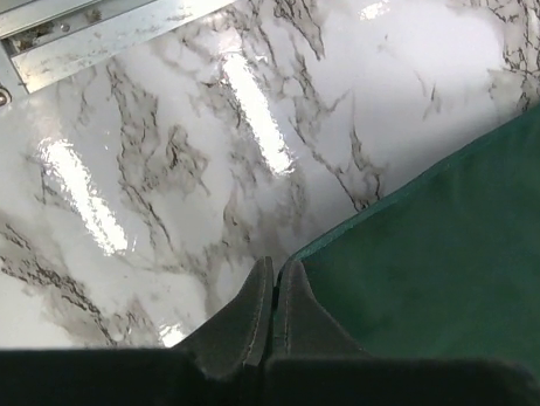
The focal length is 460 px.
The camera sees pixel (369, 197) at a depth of 24.5 cm.
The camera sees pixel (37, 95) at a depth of 21.5 cm.
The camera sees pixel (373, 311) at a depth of 24.7 cm.
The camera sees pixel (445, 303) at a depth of 25.4 cm.
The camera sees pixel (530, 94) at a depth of 25.1 cm.
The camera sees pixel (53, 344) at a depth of 23.1 cm.
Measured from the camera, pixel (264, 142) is 23.3 cm away.
